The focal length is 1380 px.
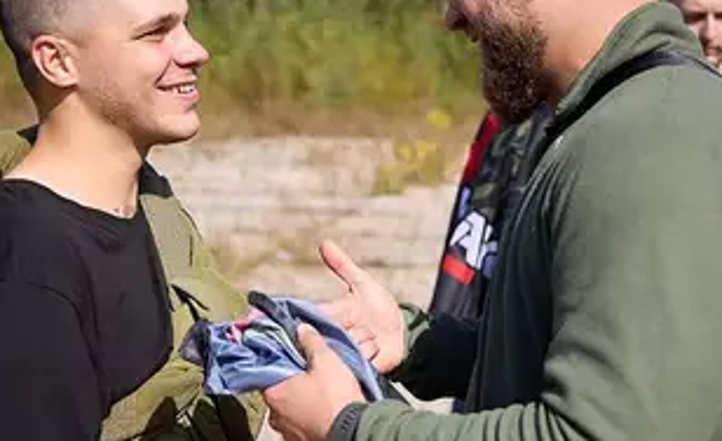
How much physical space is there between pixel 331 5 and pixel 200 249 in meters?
27.8

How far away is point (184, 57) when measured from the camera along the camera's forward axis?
2.38 meters

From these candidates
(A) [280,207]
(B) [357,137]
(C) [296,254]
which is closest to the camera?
(C) [296,254]

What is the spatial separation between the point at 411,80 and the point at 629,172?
23.7m

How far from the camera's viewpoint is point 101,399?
85.0 inches

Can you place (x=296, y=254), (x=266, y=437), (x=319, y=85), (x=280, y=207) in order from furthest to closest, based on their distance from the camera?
1. (x=319, y=85)
2. (x=280, y=207)
3. (x=296, y=254)
4. (x=266, y=437)

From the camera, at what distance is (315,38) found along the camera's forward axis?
89.8 ft

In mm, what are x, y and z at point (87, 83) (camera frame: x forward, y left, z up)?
(2328, 460, 231)

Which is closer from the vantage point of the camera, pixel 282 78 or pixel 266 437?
pixel 266 437

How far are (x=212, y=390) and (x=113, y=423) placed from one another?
0.89ft

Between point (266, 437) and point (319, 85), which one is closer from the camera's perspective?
point (266, 437)

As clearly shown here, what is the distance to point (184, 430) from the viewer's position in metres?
2.39

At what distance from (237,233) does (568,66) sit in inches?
386

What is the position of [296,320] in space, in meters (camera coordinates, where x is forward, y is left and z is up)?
(2.09, 0.10, -0.15)

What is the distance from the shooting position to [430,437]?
178 centimetres

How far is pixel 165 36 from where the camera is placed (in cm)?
237

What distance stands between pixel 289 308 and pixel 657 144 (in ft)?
2.11

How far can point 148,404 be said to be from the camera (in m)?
2.26

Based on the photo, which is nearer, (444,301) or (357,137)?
(444,301)

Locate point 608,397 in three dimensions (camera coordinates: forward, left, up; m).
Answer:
(1.65, -0.30, -0.21)

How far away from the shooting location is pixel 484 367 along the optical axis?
2014mm

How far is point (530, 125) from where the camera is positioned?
3862mm

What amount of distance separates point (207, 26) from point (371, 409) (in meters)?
28.3
